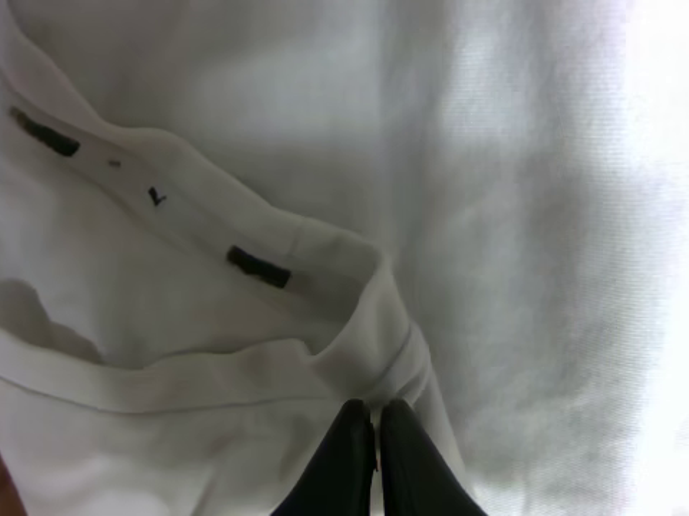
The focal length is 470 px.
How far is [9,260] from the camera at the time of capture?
0.120m

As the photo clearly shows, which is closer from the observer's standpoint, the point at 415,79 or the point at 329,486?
the point at 329,486

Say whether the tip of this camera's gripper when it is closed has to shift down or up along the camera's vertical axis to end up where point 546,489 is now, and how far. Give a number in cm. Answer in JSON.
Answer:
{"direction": "down", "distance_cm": 1.8}

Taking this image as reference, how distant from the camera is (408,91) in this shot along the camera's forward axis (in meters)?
0.096

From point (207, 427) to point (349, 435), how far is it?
0.182ft

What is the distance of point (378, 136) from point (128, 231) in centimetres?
6.3

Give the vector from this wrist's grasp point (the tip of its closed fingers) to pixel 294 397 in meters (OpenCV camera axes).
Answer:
(-0.017, -0.001, 0.016)

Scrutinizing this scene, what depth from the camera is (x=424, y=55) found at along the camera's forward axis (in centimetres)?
9.4

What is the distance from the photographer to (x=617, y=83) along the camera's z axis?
0.086m

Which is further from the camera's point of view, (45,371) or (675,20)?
(45,371)

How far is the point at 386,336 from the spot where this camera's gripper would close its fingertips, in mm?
19

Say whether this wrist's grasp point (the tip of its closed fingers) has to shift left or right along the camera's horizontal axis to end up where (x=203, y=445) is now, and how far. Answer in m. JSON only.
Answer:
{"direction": "left", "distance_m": 0.041}

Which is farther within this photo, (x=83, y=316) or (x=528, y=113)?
(x=83, y=316)

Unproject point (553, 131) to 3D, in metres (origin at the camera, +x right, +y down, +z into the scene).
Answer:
(0.042, -0.025, 0.090)

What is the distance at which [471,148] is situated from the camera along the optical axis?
95 millimetres

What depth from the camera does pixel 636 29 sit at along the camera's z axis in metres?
0.083

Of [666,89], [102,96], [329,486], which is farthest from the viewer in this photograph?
[102,96]

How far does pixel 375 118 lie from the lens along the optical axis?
10.0 centimetres

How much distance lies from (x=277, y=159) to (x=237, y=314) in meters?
0.038

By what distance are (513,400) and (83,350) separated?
10.4 centimetres

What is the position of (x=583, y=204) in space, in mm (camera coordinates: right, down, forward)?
(48, -11, 91)

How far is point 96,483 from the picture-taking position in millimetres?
126

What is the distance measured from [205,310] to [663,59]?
4.34 inches

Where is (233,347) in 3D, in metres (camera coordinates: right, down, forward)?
(-0.026, 0.022, 0.114)

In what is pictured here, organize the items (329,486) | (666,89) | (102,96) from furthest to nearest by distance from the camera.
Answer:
(102,96)
(666,89)
(329,486)

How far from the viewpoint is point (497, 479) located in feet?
0.335
